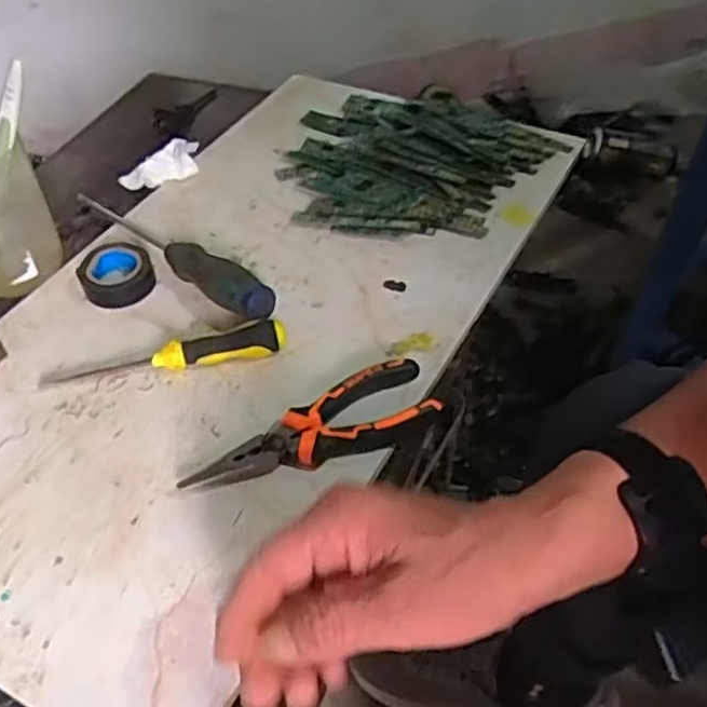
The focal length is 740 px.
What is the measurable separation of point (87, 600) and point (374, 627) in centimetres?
17.8

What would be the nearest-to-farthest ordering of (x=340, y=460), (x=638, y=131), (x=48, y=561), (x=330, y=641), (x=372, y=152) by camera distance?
1. (x=330, y=641)
2. (x=48, y=561)
3. (x=340, y=460)
4. (x=372, y=152)
5. (x=638, y=131)

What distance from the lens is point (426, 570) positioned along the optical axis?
26.8cm

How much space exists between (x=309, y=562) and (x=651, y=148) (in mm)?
1094

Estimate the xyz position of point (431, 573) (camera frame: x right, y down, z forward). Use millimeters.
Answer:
(29, 81, 267)

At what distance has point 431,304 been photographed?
0.52 metres

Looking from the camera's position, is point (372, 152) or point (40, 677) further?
point (372, 152)

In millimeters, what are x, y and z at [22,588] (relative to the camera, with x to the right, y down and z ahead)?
(-172, 123, 369)

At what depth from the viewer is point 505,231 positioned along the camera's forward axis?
56.2 centimetres

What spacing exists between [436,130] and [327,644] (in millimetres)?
462

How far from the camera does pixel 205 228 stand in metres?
0.59

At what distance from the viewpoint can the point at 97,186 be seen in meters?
0.64

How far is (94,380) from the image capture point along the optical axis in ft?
1.55

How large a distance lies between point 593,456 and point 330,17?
1.14 meters

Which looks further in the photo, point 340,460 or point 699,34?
point 699,34

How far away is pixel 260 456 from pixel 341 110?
0.39m

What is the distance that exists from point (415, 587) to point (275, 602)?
0.06 m

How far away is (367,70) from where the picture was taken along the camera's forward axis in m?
1.26

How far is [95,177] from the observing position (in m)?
0.65

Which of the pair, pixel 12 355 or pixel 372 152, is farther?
pixel 372 152

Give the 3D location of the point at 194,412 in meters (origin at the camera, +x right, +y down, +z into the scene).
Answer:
(-0.099, 0.038, 0.456)

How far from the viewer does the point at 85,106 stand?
4.279 feet

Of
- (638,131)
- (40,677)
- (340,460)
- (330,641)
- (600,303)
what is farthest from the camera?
(638,131)
